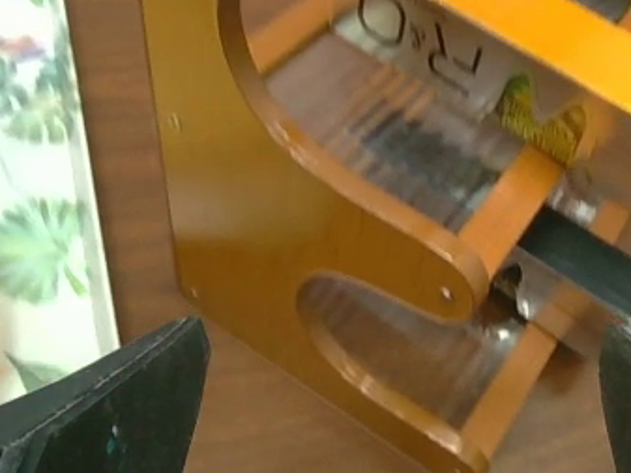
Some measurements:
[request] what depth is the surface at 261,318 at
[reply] 14.7 inches.
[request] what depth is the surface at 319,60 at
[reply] 12.9 inches.
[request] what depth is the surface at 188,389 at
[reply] 5.6 inches.
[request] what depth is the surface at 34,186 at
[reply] 18.1 inches.
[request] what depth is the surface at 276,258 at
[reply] 12.6 inches.
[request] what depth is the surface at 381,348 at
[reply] 16.1 inches.
